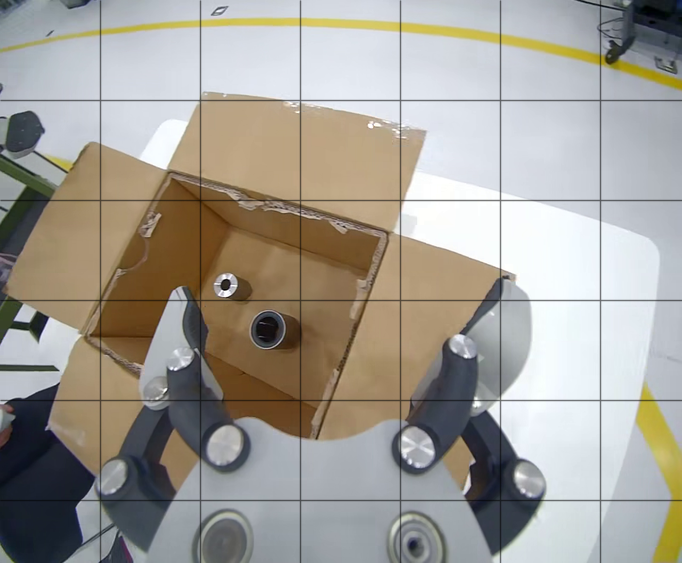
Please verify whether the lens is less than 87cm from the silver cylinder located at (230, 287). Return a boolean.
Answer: true
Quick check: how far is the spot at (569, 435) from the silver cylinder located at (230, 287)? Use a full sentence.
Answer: The segment joining the spot at (569, 435) and the silver cylinder located at (230, 287) has a length of 51.1cm.
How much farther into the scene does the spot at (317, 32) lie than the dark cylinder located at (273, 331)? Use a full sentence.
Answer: The spot at (317, 32) is more remote from the camera than the dark cylinder located at (273, 331) by 115.2cm.
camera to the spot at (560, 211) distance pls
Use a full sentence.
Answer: The spot at (560, 211) sits 37.6cm from the camera.
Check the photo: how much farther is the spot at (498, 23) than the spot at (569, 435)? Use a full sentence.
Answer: In this image, the spot at (498, 23) is behind the spot at (569, 435) by roughly 102.9cm.
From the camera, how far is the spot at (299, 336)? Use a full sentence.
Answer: The scene depth at the spot at (299, 336) is 38.8cm.
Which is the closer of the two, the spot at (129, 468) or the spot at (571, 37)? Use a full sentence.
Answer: From the camera's viewpoint, the closer of the spot at (129, 468) and the spot at (571, 37) is the spot at (129, 468).
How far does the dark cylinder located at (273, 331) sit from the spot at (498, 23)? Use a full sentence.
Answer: The actual distance between the spot at (498, 23) and the dark cylinder located at (273, 331) is close to 208.9cm.
